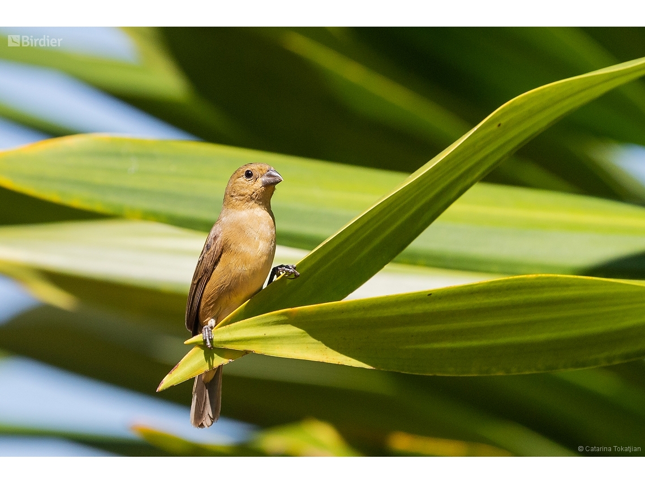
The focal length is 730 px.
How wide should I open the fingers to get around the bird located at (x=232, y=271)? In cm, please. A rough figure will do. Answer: 4 centimetres
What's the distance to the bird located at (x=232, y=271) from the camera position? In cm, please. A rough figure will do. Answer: 27 centimetres
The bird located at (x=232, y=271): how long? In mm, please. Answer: 105 millimetres
